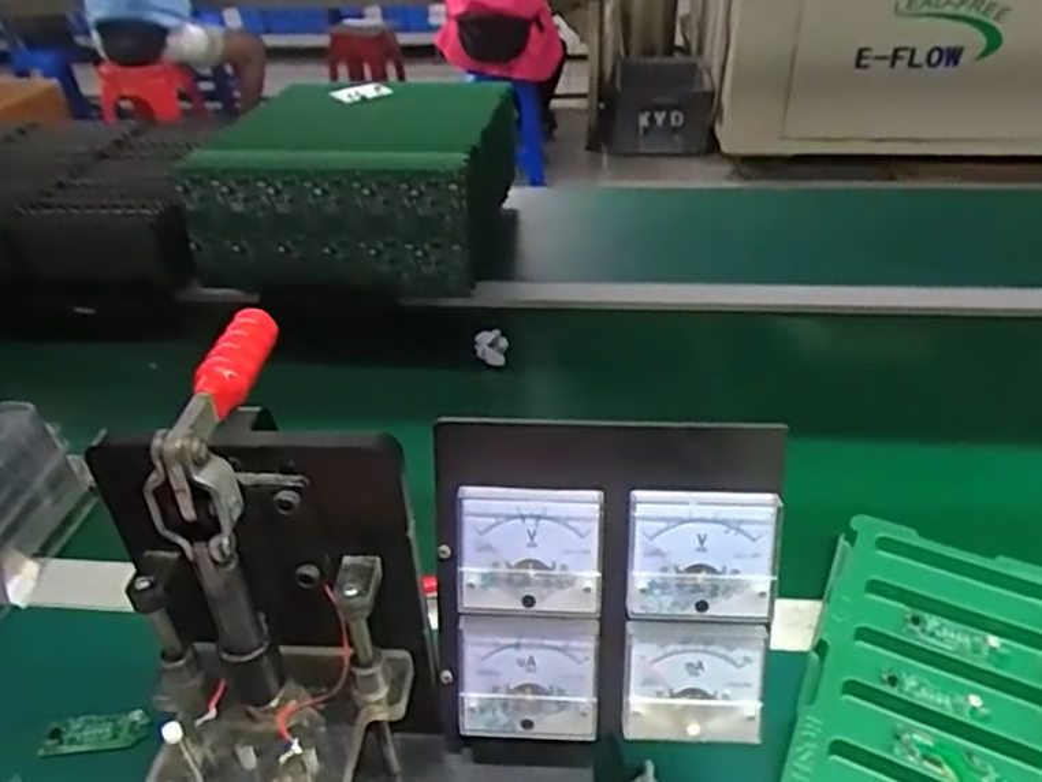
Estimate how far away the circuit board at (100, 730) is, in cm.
47.1
